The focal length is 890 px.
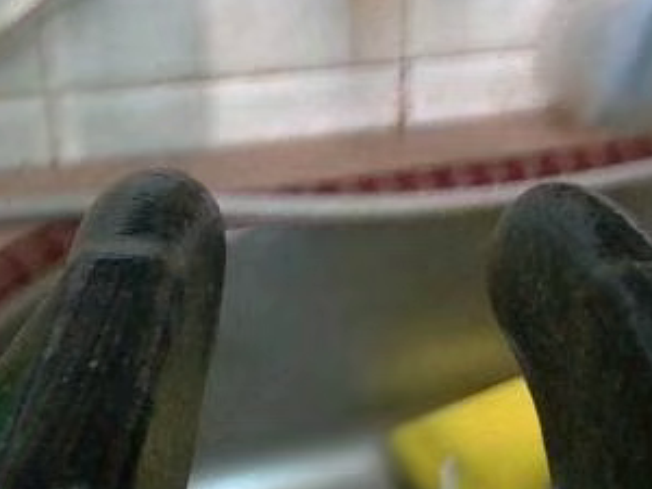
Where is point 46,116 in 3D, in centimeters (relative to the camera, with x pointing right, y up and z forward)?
(-13.7, 6.3, 42.2)

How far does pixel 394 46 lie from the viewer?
0.467 meters

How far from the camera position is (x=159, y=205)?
95 millimetres

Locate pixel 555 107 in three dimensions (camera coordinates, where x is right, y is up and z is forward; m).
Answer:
(0.125, 0.075, 0.478)

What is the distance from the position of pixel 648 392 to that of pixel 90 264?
0.048 m

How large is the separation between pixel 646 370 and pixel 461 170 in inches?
14.41

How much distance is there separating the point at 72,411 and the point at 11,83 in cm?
38.3

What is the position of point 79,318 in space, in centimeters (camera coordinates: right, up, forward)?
(-2.0, -0.6, 7.0)

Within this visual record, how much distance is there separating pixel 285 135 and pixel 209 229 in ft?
1.223

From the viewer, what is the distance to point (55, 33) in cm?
40.7

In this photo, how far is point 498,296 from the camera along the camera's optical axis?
0.365 feet

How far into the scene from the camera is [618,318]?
0.078m

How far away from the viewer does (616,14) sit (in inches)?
17.22

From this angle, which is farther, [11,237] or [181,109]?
[181,109]

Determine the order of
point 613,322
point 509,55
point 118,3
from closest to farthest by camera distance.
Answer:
point 613,322, point 118,3, point 509,55

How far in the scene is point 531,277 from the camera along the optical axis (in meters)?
0.100

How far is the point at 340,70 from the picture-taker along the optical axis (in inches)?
18.23

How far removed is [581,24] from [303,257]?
191mm

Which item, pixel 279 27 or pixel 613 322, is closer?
pixel 613 322

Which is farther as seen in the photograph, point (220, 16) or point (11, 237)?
point (220, 16)

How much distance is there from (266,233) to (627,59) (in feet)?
0.687

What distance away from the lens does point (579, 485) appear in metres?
0.086

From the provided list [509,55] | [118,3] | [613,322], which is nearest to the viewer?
[613,322]
